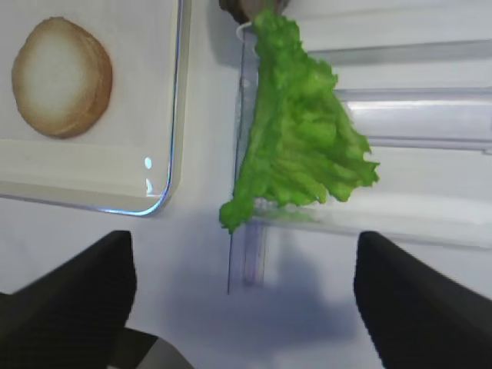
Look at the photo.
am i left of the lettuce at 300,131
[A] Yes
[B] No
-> A
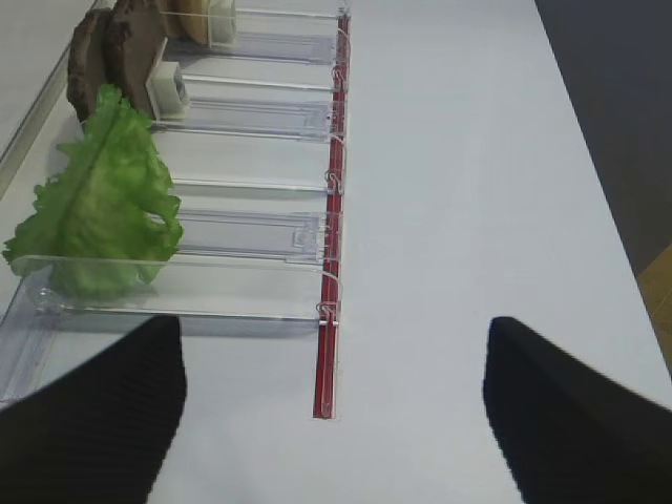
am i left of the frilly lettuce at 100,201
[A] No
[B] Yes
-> A
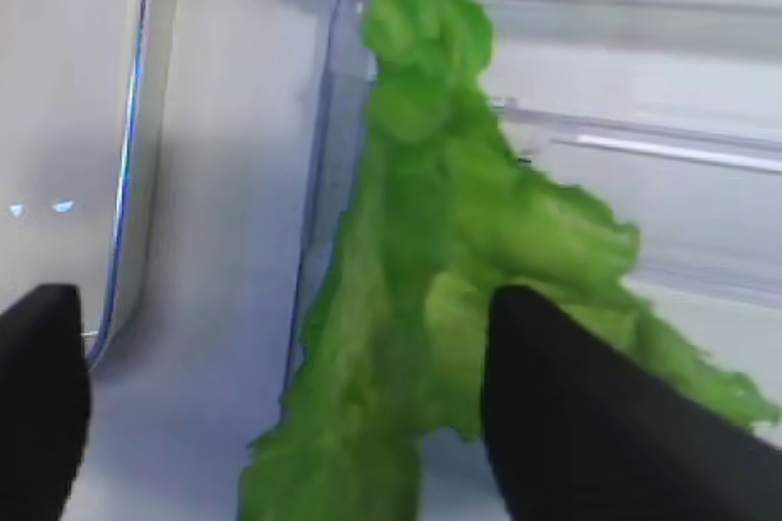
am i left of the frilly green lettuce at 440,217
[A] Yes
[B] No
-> A
